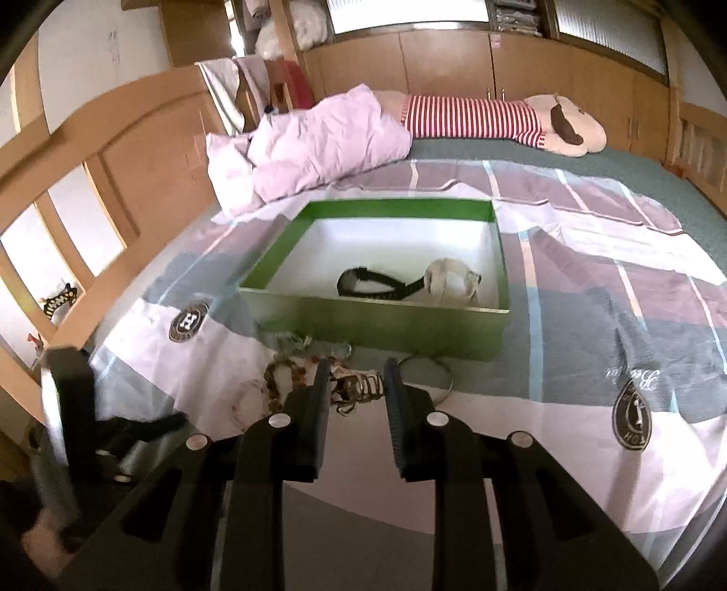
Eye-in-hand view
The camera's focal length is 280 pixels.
The z-distance from the camera to the spot at column 425, row 162 is 26 inches.
The distance from the spot at column 340, row 154 to the spot at column 230, row 351 is 21 inches.
The estimated depth of the spot at column 511, row 236 from the camera is 15 inches.
The distance from the spot at column 511, row 236 to the spot at column 585, row 329 is 8 inches.
